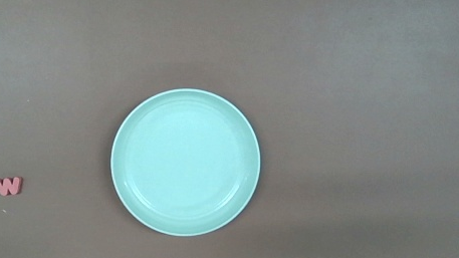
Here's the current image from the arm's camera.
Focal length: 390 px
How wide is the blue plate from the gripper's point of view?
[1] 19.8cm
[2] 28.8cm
1
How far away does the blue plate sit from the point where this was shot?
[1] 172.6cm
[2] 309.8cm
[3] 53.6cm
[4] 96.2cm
3
